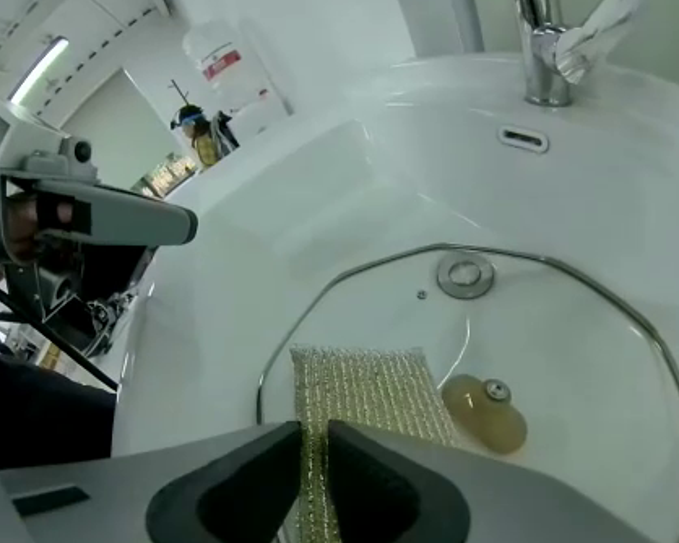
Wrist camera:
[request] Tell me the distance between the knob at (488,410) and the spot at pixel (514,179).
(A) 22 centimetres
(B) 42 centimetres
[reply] A
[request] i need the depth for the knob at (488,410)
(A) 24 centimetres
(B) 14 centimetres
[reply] B
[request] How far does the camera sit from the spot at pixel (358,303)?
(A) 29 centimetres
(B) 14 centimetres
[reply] A
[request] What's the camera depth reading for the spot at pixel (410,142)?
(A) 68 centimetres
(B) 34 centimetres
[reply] B
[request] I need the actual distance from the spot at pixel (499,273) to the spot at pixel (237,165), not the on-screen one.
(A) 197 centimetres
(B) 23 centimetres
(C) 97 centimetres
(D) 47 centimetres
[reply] D
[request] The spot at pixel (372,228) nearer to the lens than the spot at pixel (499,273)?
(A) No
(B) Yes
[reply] A
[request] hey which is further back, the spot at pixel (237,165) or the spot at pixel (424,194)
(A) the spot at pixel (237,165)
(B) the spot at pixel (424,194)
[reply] A
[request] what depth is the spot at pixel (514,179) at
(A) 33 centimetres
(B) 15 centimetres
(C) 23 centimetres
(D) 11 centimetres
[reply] C
